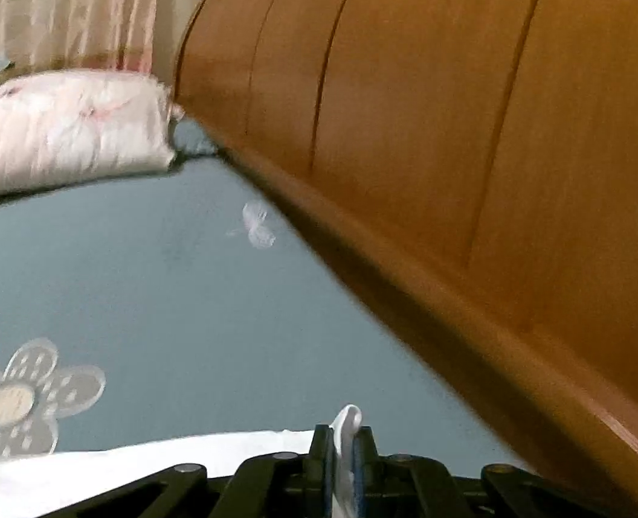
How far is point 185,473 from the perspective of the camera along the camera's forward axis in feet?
0.264

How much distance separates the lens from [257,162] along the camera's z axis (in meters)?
0.591

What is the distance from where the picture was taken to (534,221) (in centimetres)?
24.5

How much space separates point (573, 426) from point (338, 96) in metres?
0.376

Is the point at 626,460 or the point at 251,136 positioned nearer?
the point at 626,460

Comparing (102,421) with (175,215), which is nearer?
(102,421)

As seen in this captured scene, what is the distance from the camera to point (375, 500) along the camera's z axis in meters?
0.083

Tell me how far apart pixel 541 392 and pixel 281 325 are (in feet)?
0.691

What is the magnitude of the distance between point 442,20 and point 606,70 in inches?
6.02

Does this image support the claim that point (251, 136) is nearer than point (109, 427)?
No

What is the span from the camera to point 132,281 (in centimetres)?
41.5

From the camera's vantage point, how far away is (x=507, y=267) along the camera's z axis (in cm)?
26.4

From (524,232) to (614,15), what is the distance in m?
0.149

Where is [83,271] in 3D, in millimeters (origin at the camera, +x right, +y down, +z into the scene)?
(-249, 5, 430)

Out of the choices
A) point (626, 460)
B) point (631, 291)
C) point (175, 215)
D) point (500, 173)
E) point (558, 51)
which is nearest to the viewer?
point (626, 460)

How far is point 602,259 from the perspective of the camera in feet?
0.666

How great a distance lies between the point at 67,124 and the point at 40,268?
383 millimetres

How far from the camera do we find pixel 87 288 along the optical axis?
39.9 centimetres

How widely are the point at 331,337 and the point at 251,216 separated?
0.262 metres

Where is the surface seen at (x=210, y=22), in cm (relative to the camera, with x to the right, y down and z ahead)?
(-28.3, -62.2, 103.0)

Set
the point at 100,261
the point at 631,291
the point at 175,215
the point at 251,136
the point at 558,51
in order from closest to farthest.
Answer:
the point at 631,291, the point at 558,51, the point at 100,261, the point at 175,215, the point at 251,136

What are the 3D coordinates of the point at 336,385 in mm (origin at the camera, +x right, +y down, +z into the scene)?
(11, 86, 298)

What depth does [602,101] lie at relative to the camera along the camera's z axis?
200 millimetres
